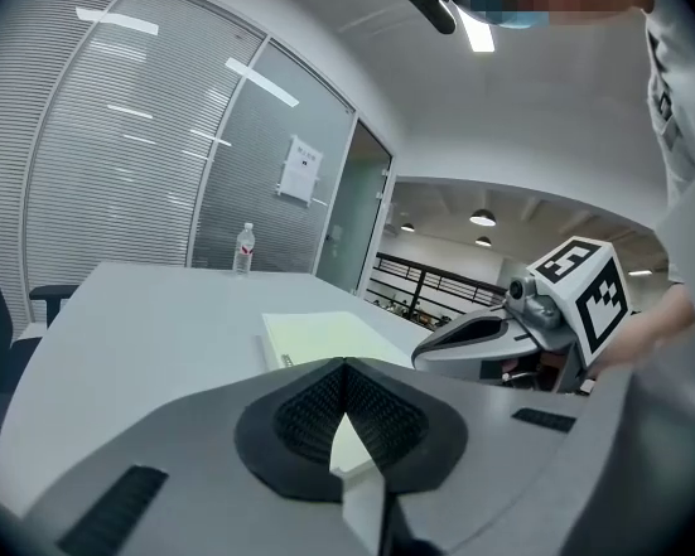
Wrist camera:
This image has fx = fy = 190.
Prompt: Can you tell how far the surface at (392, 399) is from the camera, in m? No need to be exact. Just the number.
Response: 0.07

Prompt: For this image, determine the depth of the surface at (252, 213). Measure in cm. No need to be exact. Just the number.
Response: 120

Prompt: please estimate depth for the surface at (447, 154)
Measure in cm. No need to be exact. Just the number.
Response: 198

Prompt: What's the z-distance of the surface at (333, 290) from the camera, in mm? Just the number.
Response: 929

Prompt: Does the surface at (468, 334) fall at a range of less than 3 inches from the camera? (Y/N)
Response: N.

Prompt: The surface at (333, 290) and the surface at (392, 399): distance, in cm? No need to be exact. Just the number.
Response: 87

